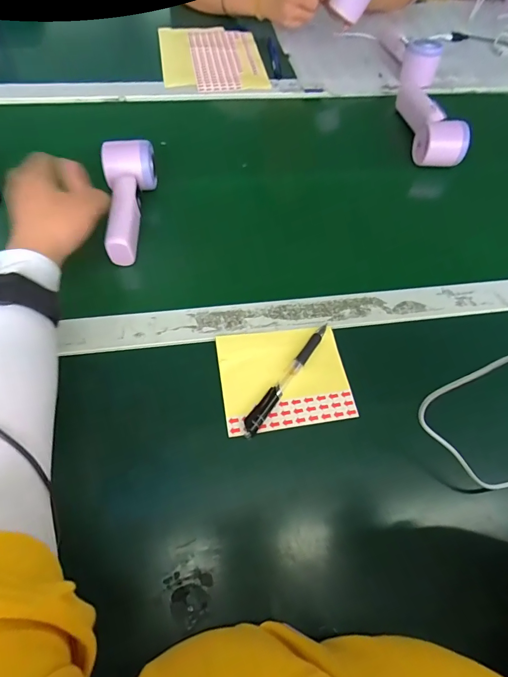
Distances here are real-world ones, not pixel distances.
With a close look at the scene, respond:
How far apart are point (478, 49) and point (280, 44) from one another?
389 millimetres

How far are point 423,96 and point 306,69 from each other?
0.754 feet

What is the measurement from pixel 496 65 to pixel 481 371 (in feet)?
2.539

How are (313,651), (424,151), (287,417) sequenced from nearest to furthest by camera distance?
(313,651) < (287,417) < (424,151)

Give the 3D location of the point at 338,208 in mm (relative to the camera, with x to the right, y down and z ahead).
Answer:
(157, -241, 722)

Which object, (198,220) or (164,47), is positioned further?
(198,220)

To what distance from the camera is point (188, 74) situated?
64.1 cm

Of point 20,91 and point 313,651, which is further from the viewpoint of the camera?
point 20,91

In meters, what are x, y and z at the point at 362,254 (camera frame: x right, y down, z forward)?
(0.197, -0.152, 0.706)

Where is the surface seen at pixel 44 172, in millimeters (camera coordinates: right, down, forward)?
(-197, -156, 367)

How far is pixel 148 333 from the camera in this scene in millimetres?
392

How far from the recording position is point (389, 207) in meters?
0.635

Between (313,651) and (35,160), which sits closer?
(313,651)

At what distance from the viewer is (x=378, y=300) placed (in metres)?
0.427

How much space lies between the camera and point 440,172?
567 millimetres

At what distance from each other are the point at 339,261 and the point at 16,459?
2.065 feet

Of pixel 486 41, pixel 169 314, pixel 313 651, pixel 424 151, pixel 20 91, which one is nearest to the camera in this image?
pixel 313 651

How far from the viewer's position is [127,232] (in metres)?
0.416

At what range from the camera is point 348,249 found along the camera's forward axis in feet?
2.375

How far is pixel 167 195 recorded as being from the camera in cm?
86.3

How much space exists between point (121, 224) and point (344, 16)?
21.78 inches

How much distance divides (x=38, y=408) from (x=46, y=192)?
19.9 cm

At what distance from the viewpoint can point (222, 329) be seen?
401mm
